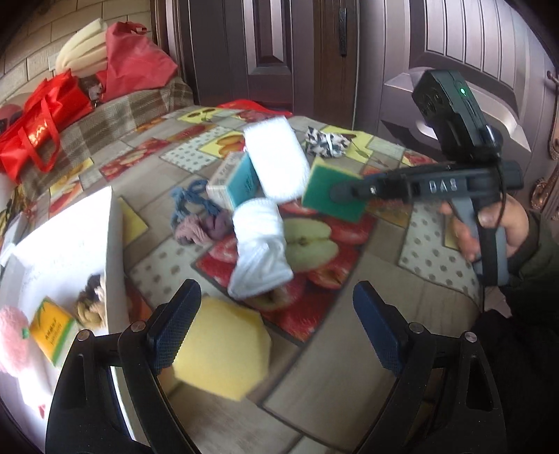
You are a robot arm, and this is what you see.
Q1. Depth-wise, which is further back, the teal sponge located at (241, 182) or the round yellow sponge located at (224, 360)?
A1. the teal sponge

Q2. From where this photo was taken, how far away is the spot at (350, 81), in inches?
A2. 16.9in

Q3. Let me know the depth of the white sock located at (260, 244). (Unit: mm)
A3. 150mm

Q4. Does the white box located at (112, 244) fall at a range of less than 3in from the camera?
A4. no

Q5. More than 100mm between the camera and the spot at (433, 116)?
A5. yes

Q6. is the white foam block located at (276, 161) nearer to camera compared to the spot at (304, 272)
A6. no

